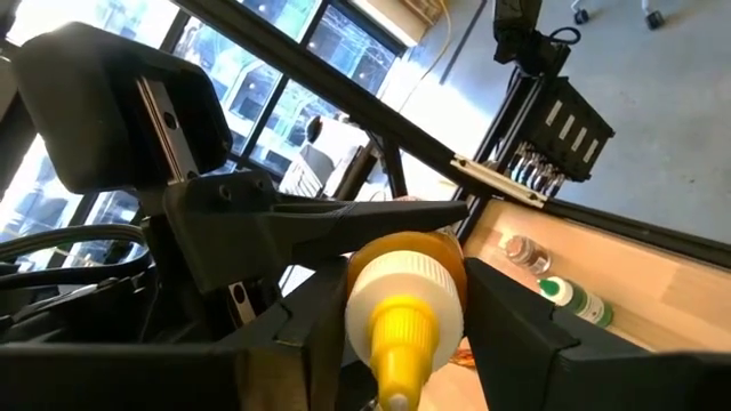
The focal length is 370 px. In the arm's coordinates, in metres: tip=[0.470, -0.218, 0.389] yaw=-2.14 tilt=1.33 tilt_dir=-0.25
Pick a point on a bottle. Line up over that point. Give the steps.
Bottle: pixel (562, 291)
Going straight down, the gripper lands at: (403, 273)
Error right in the picture: about -0.066 m (measured in the arm's xy plane; from this camera angle, the point appears right of the landing spot)
Error up in the picture: about 0.152 m (measured in the arm's xy plane; from this camera angle, the point appears below the landing spot)
Picture right, in the arm's axes = (cos(yaw), sin(yaw)) = (cos(-2.14), sin(-2.14)) = (-0.539, -0.842)
Picture up, in the arm's axes = (-sin(yaw), cos(yaw)) = (0.842, -0.539)
Move = error right * picture right + error up * picture up = -0.066 * (-0.539, -0.842) + 0.152 * (0.842, -0.539) = (0.164, -0.026) m
Goal = tip + move = (0.470, -0.218) + (0.164, -0.026) = (0.634, -0.244) m
Distance to move = sqrt(0.164^2 + (-0.026)^2) = 0.166 m
Lined up already (within 0.02 m)? 0.166 >= 0.02, so no
